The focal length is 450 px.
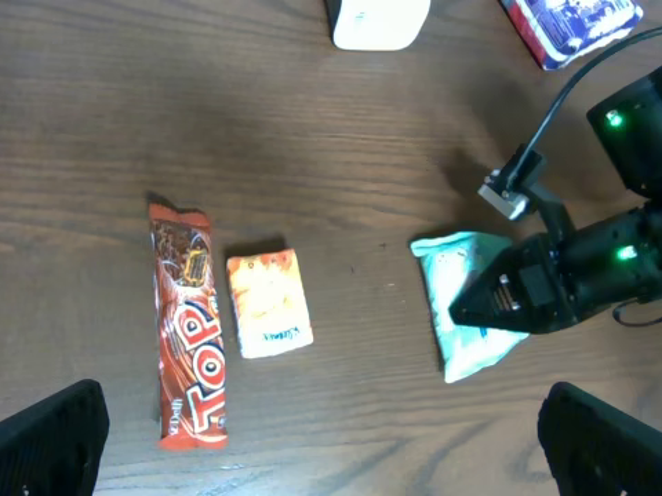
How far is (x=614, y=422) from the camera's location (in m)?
0.075

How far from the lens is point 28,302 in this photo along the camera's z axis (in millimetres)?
314

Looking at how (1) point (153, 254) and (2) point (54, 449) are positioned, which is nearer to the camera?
(2) point (54, 449)

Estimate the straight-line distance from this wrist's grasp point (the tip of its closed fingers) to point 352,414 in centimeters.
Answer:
28.4

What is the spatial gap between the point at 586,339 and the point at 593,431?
0.422 meters

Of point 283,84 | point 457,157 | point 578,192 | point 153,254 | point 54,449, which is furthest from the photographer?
point 578,192

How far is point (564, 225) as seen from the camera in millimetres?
323

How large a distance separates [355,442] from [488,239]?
0.709 feet

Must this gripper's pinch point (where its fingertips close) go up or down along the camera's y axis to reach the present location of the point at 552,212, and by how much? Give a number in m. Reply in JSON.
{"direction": "up", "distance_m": 0.059}

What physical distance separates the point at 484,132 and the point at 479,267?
157 millimetres

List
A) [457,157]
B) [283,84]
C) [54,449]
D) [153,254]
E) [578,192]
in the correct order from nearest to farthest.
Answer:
1. [54,449]
2. [153,254]
3. [283,84]
4. [457,157]
5. [578,192]

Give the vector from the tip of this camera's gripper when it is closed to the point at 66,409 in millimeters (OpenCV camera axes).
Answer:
(-48, -3, -11)

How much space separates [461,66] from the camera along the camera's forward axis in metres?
0.486

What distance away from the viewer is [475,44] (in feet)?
1.640

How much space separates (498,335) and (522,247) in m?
0.099

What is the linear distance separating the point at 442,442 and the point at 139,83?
39.8 centimetres

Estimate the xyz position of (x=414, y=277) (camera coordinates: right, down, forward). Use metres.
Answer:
(0.075, 0.027, 0.406)

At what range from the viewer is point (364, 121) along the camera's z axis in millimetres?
433

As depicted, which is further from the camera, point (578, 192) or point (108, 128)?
point (578, 192)

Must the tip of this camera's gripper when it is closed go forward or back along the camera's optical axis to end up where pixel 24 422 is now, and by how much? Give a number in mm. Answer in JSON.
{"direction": "back", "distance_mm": 22}

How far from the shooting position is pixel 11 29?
0.359 metres

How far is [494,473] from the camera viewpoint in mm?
381

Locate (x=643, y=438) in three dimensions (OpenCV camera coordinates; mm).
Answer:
(48, 29, 69)

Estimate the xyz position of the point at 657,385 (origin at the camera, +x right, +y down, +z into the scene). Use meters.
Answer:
(0.328, 0.138, 0.453)

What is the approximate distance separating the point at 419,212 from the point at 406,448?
0.678 feet

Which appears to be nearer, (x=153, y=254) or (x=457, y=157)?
(x=153, y=254)

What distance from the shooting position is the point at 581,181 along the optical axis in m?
0.493
